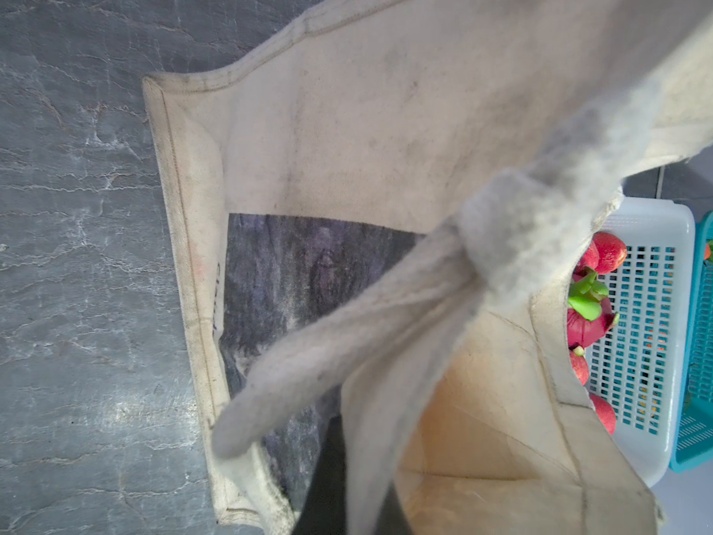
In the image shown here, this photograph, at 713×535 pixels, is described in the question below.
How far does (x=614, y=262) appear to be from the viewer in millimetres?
428

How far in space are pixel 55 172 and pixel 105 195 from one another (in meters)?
0.03

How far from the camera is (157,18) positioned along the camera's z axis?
0.754ft

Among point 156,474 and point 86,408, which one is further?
point 156,474

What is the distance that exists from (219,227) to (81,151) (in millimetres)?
108

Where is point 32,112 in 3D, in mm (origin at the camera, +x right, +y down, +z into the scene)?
(-233, -104, 204)

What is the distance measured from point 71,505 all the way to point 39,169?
24.9cm

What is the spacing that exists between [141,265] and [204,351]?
0.09 meters

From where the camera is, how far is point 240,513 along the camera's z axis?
0.963 feet

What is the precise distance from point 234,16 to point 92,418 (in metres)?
0.34

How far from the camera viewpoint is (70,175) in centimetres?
21.6

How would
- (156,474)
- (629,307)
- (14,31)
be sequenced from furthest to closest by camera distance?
(629,307)
(156,474)
(14,31)

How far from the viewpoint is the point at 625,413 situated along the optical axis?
1.564 ft

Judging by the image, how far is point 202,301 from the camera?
0.26 meters

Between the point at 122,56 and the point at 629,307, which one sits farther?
the point at 629,307

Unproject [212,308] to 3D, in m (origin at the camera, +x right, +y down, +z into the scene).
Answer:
(-0.130, 0.035, 0.266)

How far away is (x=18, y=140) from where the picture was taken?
0.20 metres

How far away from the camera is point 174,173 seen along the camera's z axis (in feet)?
0.80

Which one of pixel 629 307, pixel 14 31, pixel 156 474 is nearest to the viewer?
pixel 14 31

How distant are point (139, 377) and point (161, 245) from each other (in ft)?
0.35

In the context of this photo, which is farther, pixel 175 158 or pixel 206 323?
pixel 206 323

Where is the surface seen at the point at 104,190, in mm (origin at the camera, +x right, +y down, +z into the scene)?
(-197, -57, 226)

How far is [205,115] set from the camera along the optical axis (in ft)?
0.80
